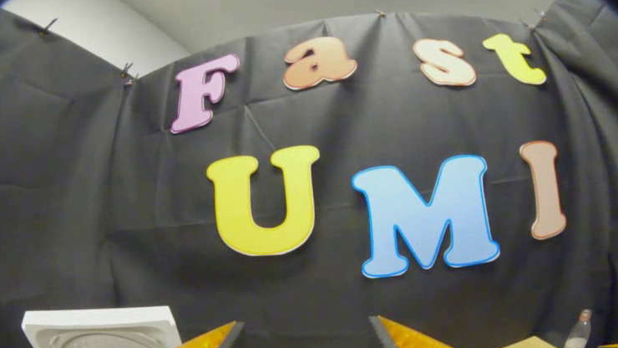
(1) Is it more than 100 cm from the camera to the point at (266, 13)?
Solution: yes
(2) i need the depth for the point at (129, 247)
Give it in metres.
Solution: The camera is 0.776 m from the point at (129, 247).
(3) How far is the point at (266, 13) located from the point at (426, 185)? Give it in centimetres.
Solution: Looks like 219.4 cm.
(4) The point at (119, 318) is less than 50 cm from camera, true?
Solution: yes
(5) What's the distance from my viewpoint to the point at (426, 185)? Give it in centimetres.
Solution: 65.1 cm.
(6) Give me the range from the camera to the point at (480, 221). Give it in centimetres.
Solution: I'd say 58.1 cm.
